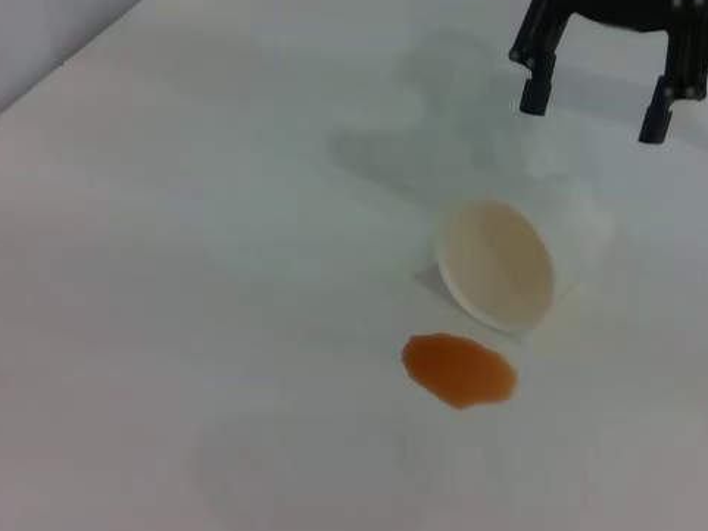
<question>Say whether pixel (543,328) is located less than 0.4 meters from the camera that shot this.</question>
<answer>No.</answer>
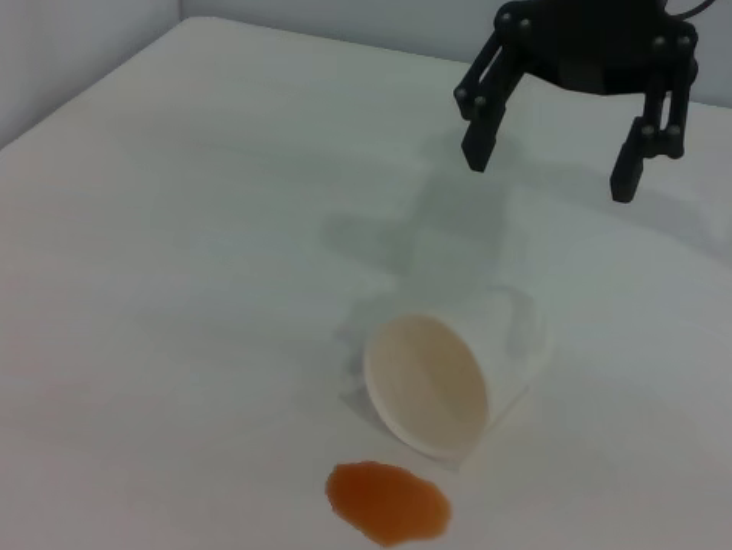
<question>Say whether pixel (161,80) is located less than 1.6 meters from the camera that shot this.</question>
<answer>Yes.</answer>
